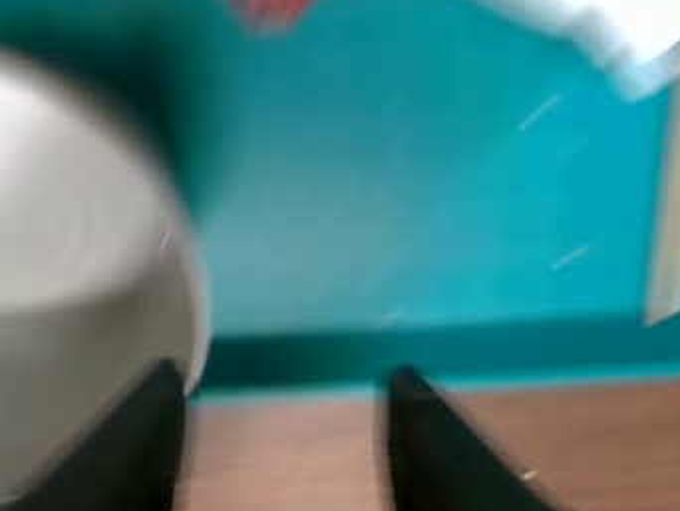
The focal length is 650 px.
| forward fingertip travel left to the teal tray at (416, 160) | 9.1cm |
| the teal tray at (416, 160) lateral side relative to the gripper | right |
